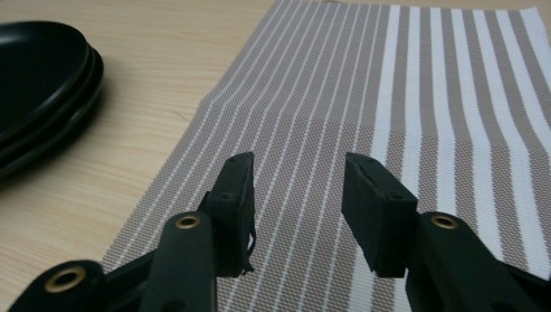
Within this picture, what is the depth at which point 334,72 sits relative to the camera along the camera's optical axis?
0.278 m

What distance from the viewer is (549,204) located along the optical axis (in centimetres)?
17.7

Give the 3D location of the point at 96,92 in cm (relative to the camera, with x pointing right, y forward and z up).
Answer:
(-15.8, 24.9, 5.7)

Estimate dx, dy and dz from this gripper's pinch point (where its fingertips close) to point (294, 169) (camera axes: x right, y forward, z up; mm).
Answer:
(6, 98, -1)

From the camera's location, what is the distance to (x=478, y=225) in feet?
0.567

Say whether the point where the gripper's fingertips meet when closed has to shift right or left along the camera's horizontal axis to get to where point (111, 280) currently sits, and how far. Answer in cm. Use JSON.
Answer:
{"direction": "left", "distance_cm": 4.5}

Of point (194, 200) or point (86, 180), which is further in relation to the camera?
point (86, 180)

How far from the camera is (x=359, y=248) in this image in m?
0.170

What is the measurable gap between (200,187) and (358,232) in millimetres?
141

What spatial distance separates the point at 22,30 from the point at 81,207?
0.229 metres

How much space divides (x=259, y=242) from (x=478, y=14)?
14.20 inches

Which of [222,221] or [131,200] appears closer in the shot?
[222,221]

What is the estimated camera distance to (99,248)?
0.183m

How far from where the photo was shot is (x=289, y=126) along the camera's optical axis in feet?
0.773

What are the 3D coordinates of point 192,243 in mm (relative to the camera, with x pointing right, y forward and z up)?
(-18, 62, -19)

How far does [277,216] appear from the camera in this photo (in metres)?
0.187

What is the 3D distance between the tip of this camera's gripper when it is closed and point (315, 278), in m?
0.080

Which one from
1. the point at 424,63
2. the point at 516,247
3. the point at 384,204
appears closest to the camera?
the point at 384,204

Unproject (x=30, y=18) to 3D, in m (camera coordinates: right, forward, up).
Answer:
(-0.358, 0.412, 0.203)

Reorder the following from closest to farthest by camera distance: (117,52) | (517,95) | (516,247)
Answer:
(516,247) < (517,95) < (117,52)

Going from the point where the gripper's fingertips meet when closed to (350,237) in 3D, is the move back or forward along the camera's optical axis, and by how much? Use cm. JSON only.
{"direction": "forward", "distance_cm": 6.2}

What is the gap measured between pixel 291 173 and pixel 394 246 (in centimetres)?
13.4

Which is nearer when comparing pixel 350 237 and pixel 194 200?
pixel 350 237

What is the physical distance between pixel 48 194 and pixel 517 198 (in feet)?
1.089

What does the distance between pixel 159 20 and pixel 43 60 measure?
0.494 ft

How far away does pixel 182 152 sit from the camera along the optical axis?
22.9 cm

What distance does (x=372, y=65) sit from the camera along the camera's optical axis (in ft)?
0.919
